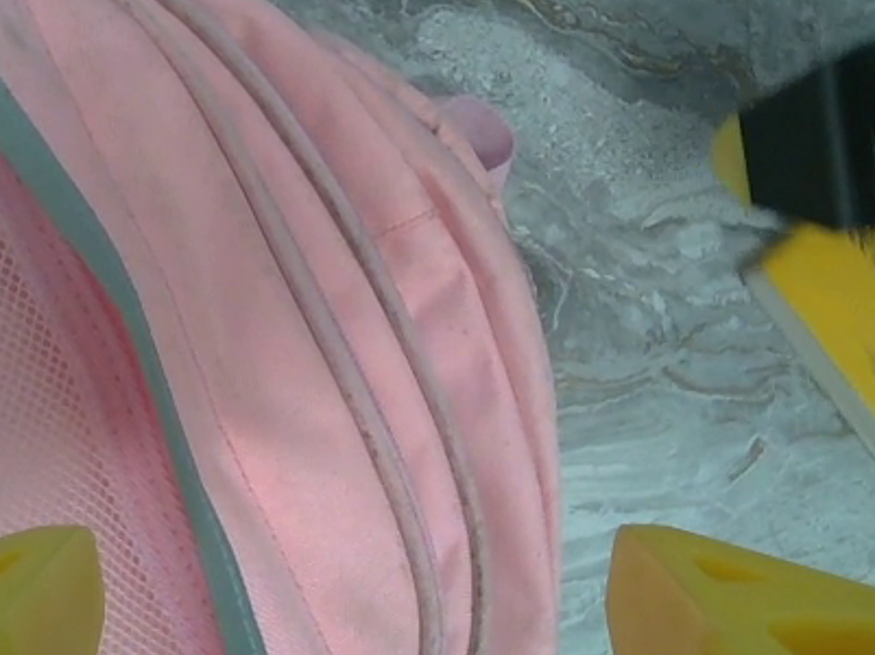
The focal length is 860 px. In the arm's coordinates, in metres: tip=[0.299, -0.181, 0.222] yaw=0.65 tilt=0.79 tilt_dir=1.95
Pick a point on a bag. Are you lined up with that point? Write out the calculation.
Bag: pixel (22, 230)
Where the gripper would land, going straight down: (242, 553)
Offset right in the image ≈ -0.050 m
Offset up in the image ≈ 0.065 m
Image right, in the arm's axes = (cos(yaw), sin(yaw)) = (cos(0.65), sin(0.65)) = (0.796, 0.605)
Image up, in the arm's axes = (-sin(yaw), cos(yaw)) = (-0.605, 0.796)
Move = offset right × image right + offset up × image up = -0.050 × (0.796, 0.605) + 0.065 × (-0.605, 0.796) = (-0.079, 0.021) m
Target = tip + move = (0.299, -0.181) + (-0.079, 0.021) = (0.220, -0.160) m
Distance to move = √((-0.079)² + 0.021²) = 0.082 m
Lined up (within 0.02 m)? 0.082 ≥ 0.02, so no
